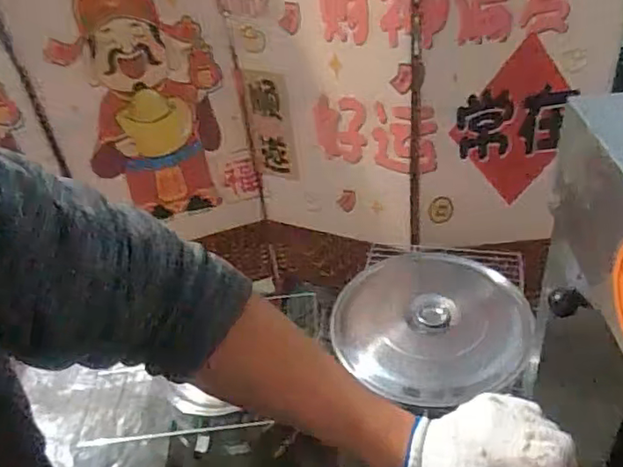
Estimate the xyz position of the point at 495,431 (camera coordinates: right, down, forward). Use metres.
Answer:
(0.143, 0.153, 0.447)

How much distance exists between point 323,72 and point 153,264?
1245 mm

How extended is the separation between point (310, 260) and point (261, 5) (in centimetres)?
82.9

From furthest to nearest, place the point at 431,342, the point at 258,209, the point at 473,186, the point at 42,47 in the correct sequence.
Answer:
1. the point at 258,209
2. the point at 473,186
3. the point at 42,47
4. the point at 431,342

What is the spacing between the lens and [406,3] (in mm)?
1363

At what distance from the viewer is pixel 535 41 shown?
1.390 m

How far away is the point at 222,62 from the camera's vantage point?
1.633 metres

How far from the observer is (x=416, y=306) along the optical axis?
1.423 m

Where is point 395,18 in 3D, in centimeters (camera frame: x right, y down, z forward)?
(20.1, -51.2, 138.4)

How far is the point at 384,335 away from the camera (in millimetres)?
1399

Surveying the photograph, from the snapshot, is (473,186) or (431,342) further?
(473,186)

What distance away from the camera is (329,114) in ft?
5.389

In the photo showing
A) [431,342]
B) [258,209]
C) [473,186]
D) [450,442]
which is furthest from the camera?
[258,209]

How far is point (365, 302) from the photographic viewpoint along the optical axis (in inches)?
58.50

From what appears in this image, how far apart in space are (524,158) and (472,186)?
166 millimetres

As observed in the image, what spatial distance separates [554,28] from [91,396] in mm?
1486

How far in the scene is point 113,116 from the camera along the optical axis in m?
1.672

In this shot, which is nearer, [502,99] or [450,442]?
[450,442]

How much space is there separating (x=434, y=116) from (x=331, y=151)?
1.120 feet

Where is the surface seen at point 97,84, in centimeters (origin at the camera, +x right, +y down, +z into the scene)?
(-56.2, -39.3, 160.4)

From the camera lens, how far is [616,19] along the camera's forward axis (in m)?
1.333

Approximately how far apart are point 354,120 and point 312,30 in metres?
0.264

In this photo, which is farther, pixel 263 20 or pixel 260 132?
pixel 260 132
